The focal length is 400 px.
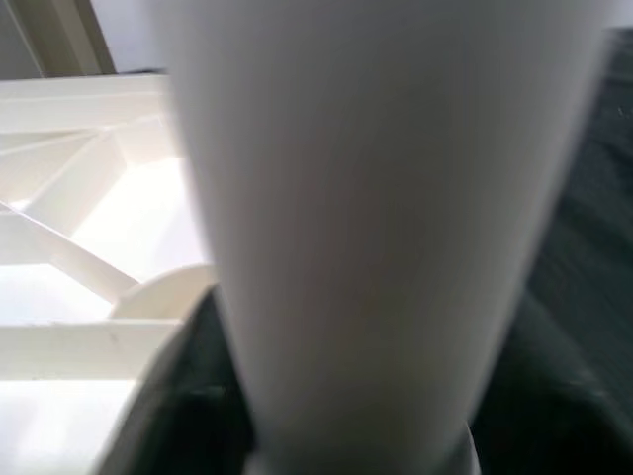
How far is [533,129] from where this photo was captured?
49mm

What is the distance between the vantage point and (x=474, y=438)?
0.063 m

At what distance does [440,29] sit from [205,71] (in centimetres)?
2.7

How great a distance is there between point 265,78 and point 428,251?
30mm

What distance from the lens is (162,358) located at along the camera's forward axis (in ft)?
0.200

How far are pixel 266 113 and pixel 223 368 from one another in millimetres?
37

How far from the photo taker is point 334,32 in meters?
0.042

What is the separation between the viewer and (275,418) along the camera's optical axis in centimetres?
6.1

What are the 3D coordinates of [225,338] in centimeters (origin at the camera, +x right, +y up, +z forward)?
(-1.4, -1.7, 6.3)

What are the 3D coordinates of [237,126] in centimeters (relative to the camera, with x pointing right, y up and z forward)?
(-1.0, 1.3, 4.9)

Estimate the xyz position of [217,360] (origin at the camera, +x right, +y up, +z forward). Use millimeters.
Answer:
(-15, -19, 60)

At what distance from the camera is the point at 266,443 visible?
0.209ft

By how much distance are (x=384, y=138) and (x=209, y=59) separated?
0.022 m

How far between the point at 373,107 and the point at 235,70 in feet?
0.054

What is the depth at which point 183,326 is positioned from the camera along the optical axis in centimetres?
6.5

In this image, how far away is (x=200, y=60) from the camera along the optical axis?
0.156 ft

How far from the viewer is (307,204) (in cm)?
5.1
